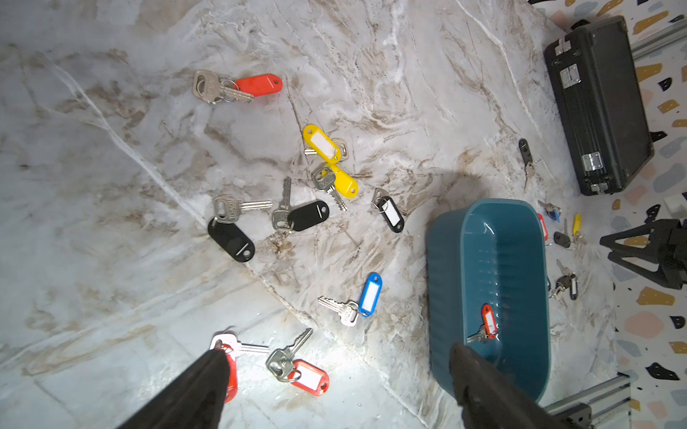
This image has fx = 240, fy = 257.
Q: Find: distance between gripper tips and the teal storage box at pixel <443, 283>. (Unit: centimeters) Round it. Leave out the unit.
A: 23
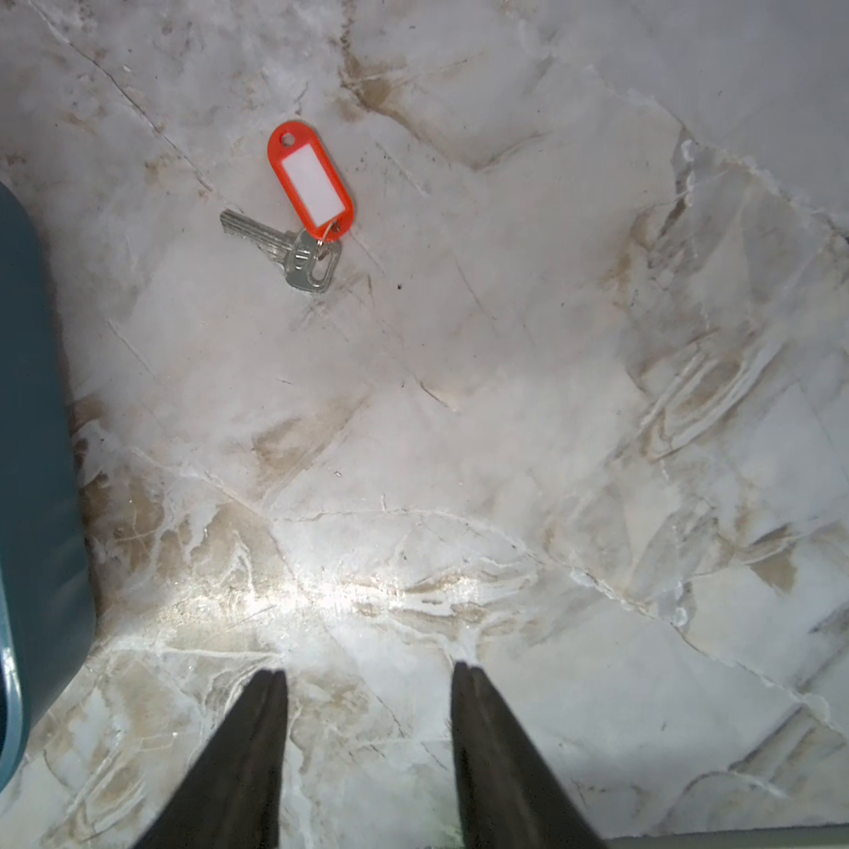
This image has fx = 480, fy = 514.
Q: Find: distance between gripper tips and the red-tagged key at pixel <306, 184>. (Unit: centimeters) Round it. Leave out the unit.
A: 18
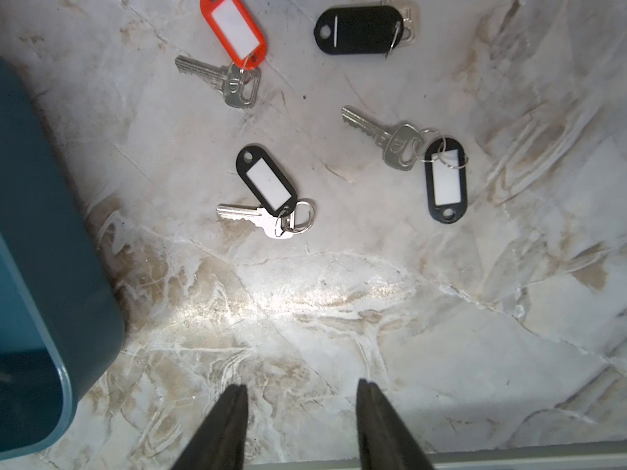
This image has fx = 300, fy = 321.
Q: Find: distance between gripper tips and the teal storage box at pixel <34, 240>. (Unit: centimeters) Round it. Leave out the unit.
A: 17
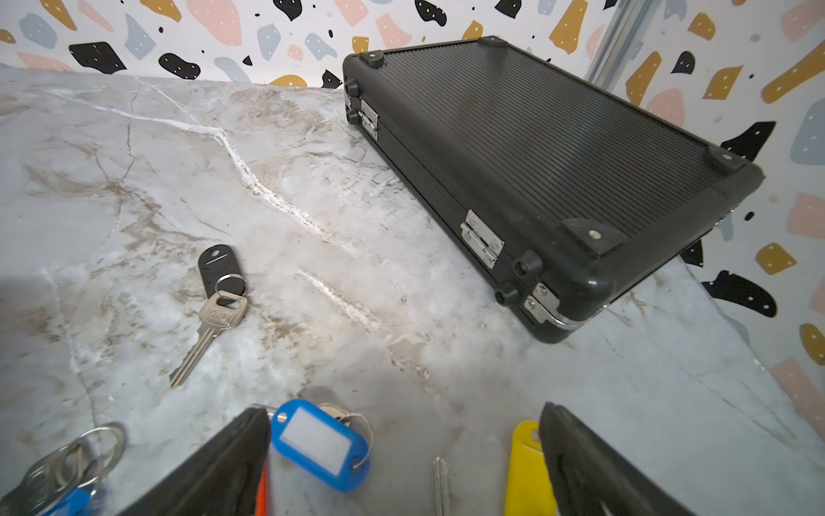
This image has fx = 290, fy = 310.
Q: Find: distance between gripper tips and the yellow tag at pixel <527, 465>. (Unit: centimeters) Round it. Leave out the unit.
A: 8
